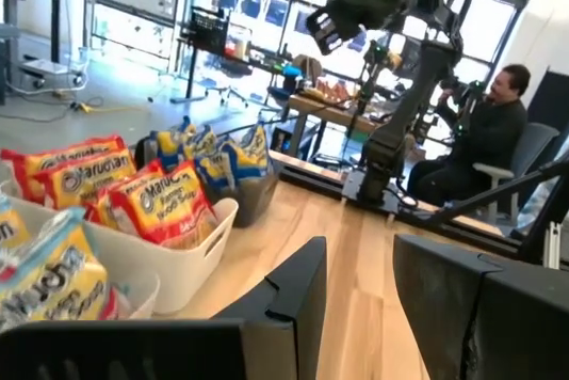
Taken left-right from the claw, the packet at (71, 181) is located 25.6 cm left.
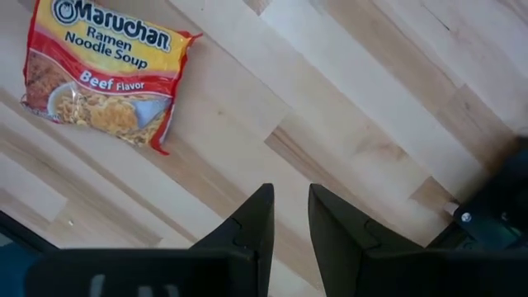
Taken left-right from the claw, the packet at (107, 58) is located 14.4 cm left.
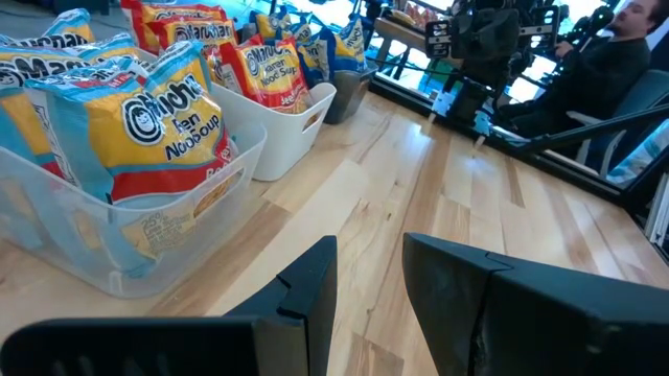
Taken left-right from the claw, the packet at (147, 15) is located 18.5 cm left.
